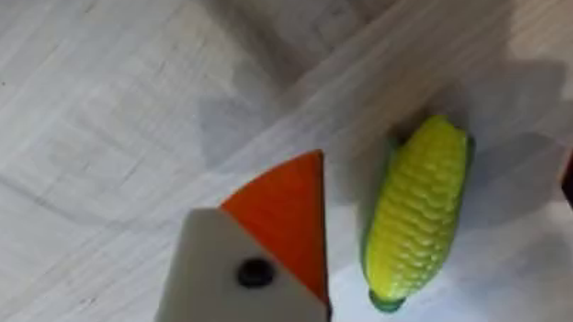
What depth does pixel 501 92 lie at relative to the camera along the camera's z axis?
0.194 m

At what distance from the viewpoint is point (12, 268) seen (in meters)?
0.251

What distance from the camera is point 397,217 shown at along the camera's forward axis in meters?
0.198

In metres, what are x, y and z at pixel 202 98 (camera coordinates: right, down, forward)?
(-0.032, -0.024, 0.198)

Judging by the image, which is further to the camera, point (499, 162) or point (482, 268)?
point (482, 268)

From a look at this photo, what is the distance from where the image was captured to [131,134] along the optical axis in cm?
20.7

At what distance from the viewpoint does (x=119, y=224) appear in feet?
0.769

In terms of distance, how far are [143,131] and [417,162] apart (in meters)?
0.106

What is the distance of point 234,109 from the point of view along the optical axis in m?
0.200

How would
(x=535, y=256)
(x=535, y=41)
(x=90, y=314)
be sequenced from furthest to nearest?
(x=90, y=314), (x=535, y=256), (x=535, y=41)

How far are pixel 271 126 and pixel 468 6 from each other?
85mm

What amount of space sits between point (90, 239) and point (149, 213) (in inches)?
1.27

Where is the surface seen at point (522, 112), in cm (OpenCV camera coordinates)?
(9.4, -1.9, 19.9)

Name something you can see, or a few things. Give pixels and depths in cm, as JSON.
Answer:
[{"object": "vegetable", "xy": [416, 213], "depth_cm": 19.5}]

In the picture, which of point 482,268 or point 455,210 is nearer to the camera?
point 455,210

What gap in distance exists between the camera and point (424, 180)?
0.621 ft

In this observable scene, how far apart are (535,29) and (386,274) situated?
0.111 meters

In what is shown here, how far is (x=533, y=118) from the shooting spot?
0.655ft
